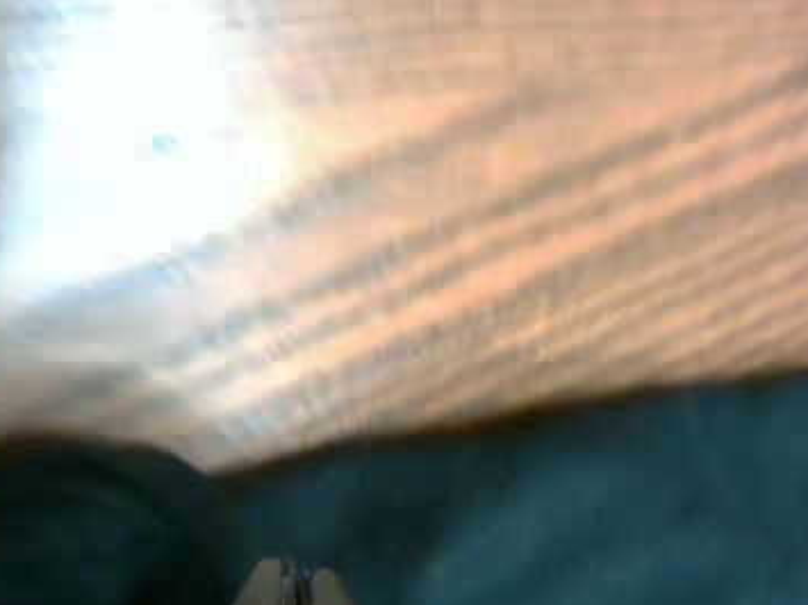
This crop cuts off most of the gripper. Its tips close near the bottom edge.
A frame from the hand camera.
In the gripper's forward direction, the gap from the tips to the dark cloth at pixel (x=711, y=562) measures 3.5 in.
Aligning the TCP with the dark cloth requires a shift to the right.
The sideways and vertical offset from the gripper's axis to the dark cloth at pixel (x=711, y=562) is 4.6 in right and 3.1 in down.
